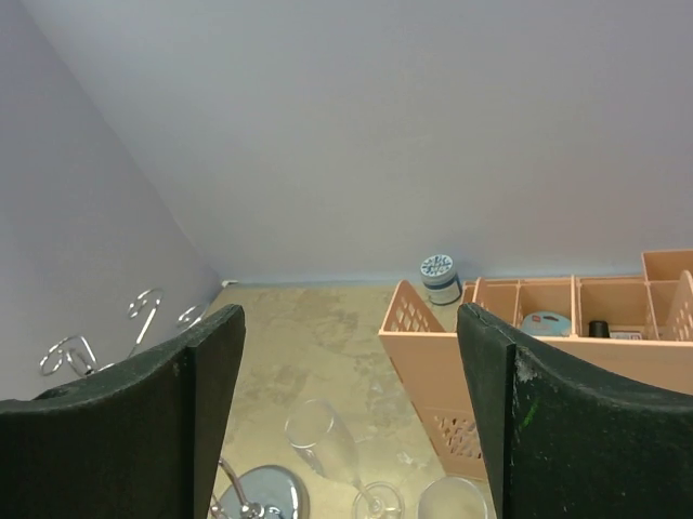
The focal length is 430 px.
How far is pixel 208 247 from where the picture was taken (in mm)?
1074

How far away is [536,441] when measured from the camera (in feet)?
0.281

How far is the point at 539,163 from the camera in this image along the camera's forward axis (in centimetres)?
63.3

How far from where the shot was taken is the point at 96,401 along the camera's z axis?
2.58 inches

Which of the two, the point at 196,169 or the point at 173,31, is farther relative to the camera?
the point at 196,169

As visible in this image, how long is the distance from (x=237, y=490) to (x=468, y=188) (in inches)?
22.30

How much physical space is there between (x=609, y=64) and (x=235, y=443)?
771 mm

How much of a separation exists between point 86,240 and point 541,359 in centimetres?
96.2

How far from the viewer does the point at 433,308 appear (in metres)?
0.778

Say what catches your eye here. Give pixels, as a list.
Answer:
- clear flute [330,443]

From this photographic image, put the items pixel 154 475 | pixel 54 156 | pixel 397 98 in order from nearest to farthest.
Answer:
pixel 154 475
pixel 397 98
pixel 54 156

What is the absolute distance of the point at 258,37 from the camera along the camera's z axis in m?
0.656

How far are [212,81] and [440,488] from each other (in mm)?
718

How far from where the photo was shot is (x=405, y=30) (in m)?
0.575

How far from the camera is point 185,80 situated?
2.494ft

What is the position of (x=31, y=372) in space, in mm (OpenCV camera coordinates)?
(-582, 194, 760)

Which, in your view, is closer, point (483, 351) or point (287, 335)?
point (483, 351)

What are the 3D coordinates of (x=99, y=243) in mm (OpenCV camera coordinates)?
(-530, -45, 877)
